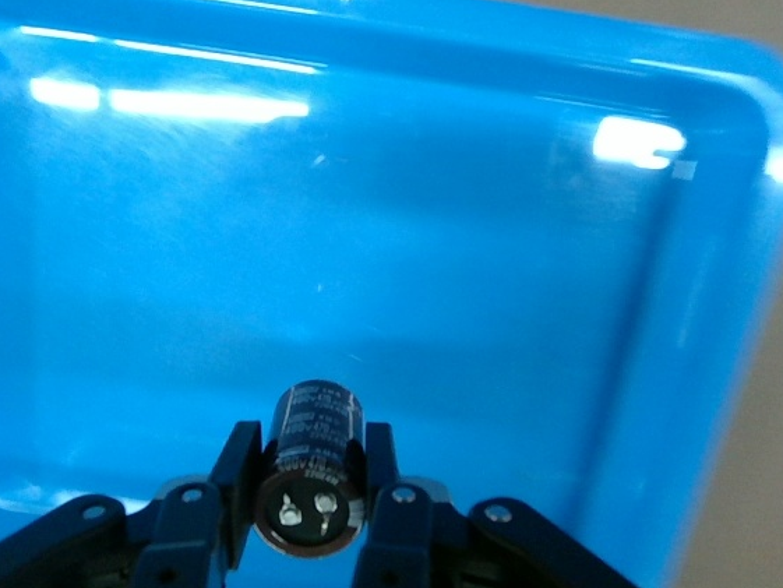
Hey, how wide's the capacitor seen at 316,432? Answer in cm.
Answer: The capacitor seen at 316,432: about 2.3 centimetres.
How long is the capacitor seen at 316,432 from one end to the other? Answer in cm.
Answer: My estimate is 5.0 centimetres.
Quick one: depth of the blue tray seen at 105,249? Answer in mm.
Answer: The camera is 222 millimetres from the blue tray seen at 105,249.
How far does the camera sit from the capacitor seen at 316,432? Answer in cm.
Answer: About 14.2 centimetres.
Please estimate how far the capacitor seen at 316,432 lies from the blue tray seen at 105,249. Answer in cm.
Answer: ~13.1 centimetres
